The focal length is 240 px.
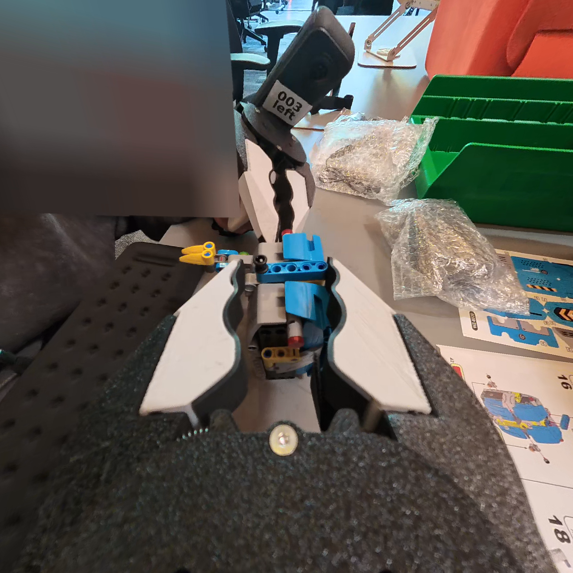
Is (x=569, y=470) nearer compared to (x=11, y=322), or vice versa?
(x=569, y=470)

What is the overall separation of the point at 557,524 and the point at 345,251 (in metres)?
0.259

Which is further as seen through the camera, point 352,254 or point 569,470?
point 352,254

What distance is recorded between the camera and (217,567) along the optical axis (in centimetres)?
3.7

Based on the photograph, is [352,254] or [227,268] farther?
[352,254]

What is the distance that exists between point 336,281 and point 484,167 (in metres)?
0.266

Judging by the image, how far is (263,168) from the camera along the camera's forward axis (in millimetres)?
190

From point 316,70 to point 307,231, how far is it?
16.1 centimetres

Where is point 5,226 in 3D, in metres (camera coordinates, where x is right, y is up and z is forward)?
(-0.249, 0.053, 0.214)

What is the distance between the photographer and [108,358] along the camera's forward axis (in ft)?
0.671

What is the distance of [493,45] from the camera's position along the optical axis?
0.350 m

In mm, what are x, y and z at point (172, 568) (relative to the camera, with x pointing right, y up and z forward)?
(-17, -43, 37)

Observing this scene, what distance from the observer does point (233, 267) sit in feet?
0.408

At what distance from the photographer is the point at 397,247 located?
0.266m

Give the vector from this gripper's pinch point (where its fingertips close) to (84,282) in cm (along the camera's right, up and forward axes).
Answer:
(-23.2, -1.1, 12.5)

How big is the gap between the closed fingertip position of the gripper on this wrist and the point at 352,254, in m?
0.167

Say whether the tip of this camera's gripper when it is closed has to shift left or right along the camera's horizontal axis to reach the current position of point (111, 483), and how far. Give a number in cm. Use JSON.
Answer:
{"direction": "left", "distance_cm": 3.4}

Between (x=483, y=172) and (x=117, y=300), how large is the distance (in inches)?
15.97

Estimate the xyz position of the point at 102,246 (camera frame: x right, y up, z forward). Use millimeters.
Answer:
(-234, 51, 305)

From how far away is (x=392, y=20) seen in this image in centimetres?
74.2

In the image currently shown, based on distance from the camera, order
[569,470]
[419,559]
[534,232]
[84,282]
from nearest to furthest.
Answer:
[419,559], [569,470], [84,282], [534,232]

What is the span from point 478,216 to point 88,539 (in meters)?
0.413

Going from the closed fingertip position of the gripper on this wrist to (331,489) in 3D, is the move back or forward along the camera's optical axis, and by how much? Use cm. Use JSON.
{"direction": "back", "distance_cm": 10.8}

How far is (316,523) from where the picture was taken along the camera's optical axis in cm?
4.1

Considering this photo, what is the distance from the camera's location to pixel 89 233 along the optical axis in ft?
0.962

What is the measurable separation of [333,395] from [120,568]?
0.055m

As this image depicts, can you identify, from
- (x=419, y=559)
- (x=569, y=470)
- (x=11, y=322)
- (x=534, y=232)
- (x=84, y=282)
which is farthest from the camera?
(x=534, y=232)
